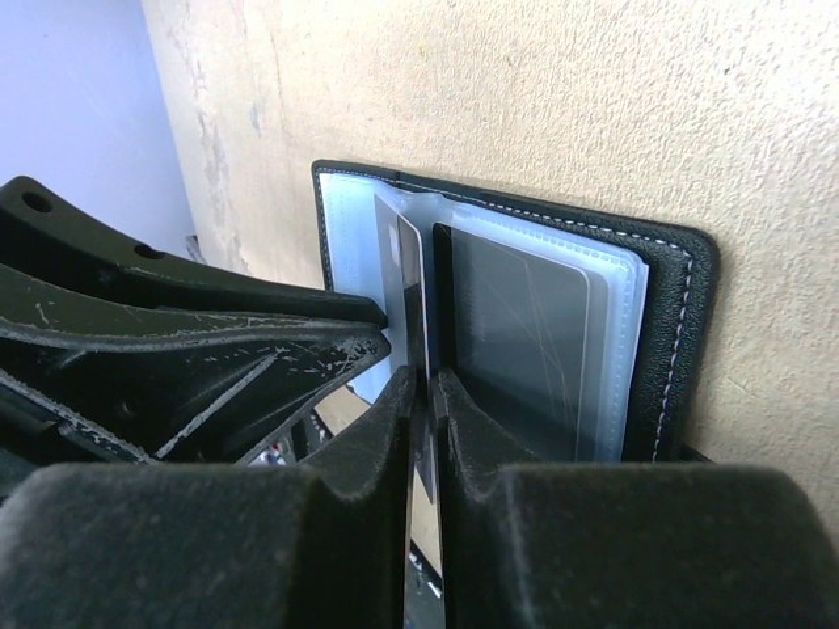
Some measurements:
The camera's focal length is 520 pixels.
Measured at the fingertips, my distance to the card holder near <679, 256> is 8 centimeters.
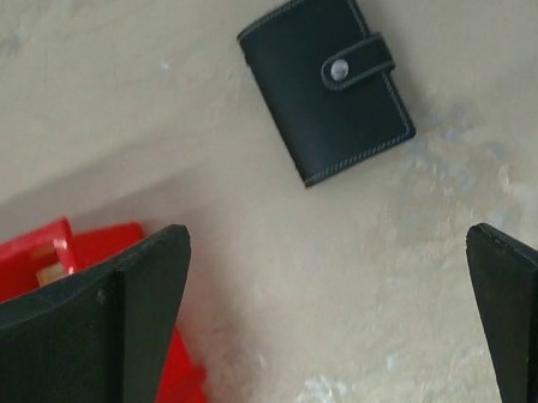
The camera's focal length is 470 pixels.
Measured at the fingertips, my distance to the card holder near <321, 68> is 15 centimeters.
